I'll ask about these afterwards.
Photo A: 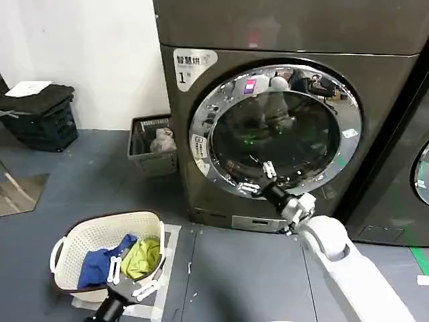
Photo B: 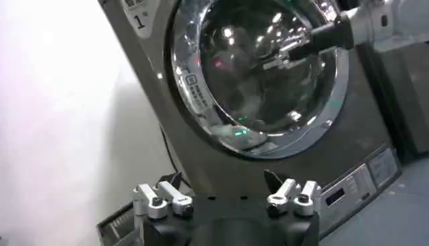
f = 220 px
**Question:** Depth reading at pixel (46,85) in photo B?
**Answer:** Its depth is about 113.3 cm.

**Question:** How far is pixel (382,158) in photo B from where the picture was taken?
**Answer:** Estimated at 72.0 cm.

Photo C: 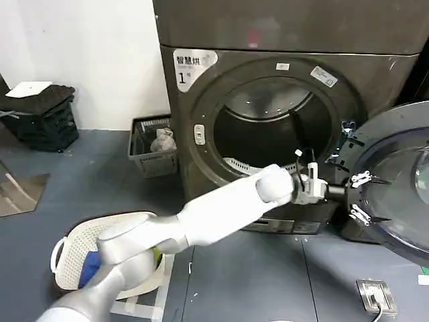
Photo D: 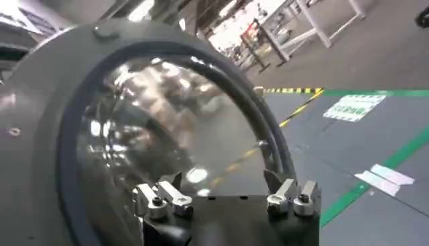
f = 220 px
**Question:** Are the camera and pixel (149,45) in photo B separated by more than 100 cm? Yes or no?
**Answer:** No

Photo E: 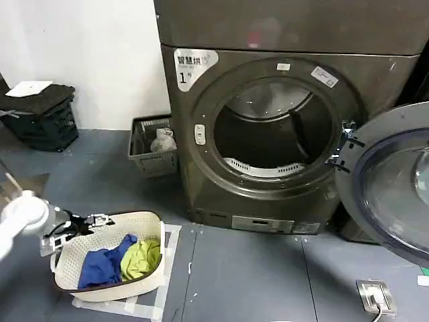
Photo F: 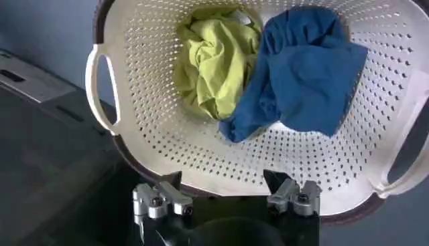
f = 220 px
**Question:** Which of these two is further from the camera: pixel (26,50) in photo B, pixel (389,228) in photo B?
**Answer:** Farther: pixel (26,50) in photo B

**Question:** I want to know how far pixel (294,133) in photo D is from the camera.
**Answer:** 151.0 cm from the camera.

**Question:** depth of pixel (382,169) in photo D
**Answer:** Maybe 78.3 cm.

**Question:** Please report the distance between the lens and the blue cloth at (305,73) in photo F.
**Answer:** It's 30.6 cm away.

